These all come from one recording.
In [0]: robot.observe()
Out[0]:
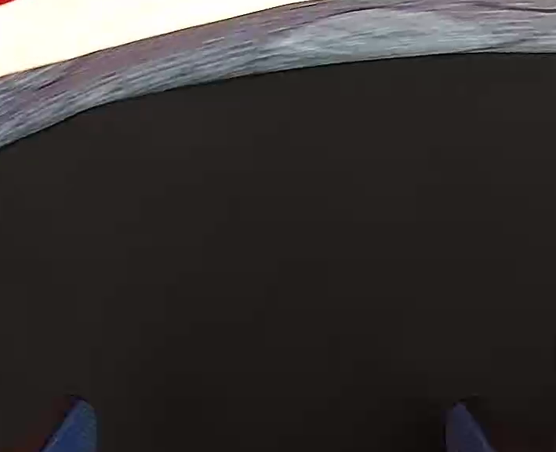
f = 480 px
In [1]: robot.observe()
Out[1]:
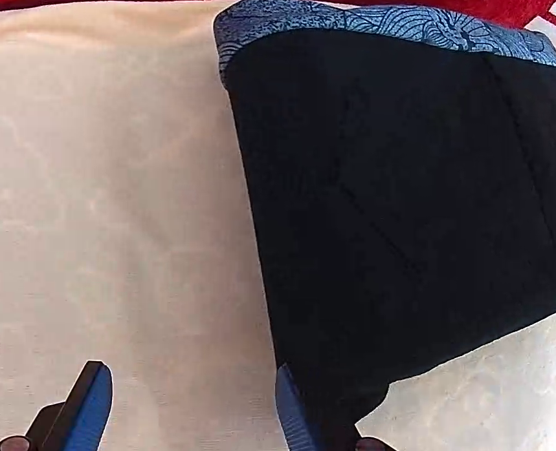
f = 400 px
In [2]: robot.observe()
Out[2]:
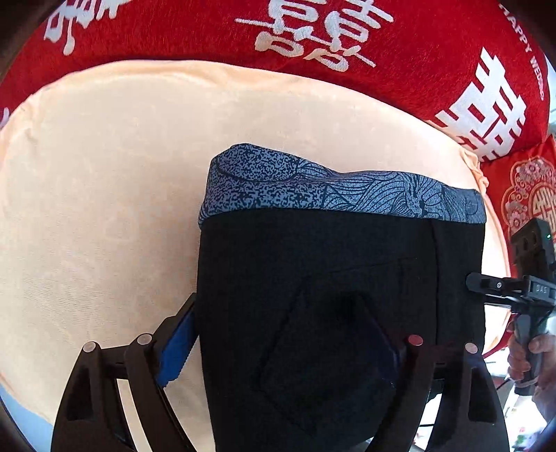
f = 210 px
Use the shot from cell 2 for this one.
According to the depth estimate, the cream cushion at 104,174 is 14.2 cm from the camera.
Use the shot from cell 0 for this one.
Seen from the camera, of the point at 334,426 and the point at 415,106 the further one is the point at 415,106.
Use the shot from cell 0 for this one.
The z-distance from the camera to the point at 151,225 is 18.6 cm.
